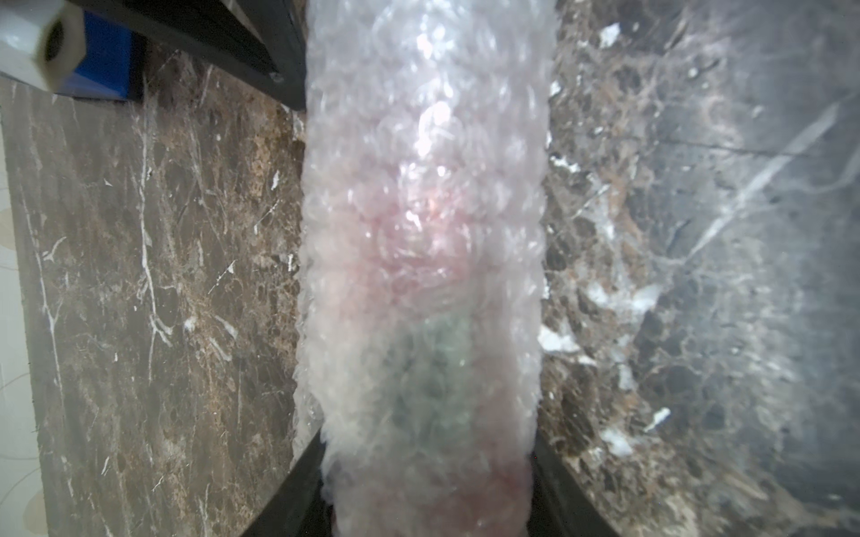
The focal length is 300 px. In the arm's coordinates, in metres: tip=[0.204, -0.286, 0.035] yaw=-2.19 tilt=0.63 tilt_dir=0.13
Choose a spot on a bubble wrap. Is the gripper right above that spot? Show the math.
Bubble wrap: at (419, 84)
Where the gripper would land: (458, 401)
Error right in the image ~ 0.015 m, after correcting for the viewing angle (in raw pixels, the point is left of the landing spot)
Error up in the image ~ 0.084 m
Image right, in the arm's axes = (cos(yaw), sin(yaw)) = (cos(-2.19), sin(-2.19)) = (-0.580, -0.814)
Image up, in the arm's axes = (-sin(yaw), cos(yaw)) = (0.814, -0.580)
Move = error right * image right + error up * image up = 0.015 * (-0.580, -0.814) + 0.084 * (0.814, -0.580) = (0.060, -0.061) m
Goal = tip + move = (0.204, -0.286) + (0.060, -0.061) = (0.264, -0.347) m
Distance to move = sqrt(0.060**2 + (-0.061)**2) = 0.086 m
Lined up (within 0.02 m)? 0.086 >= 0.02, so no
